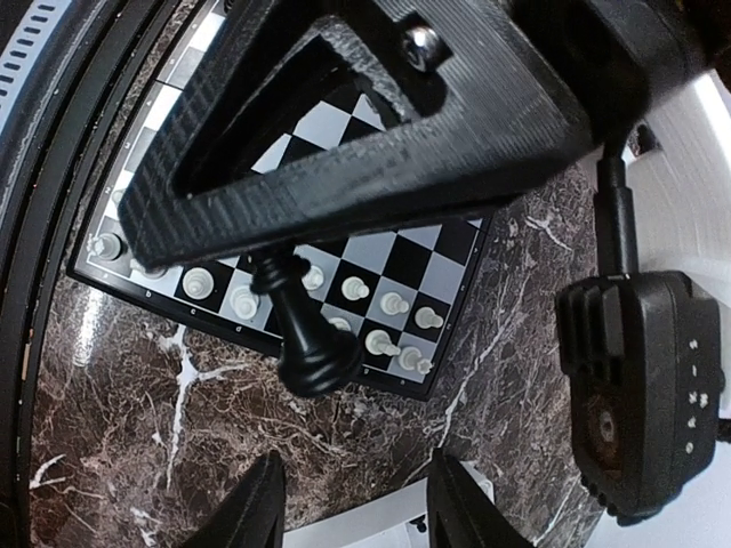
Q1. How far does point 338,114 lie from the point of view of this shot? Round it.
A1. Approx. 10in.

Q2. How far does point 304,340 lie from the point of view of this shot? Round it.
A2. Approx. 3in.

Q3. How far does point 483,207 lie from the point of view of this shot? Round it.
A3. Approx. 3in.

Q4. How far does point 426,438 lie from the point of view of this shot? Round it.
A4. Approx. 12in.

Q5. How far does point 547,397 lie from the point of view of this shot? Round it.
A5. Approx. 14in.

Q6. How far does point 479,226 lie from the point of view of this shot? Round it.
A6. Approx. 12in.

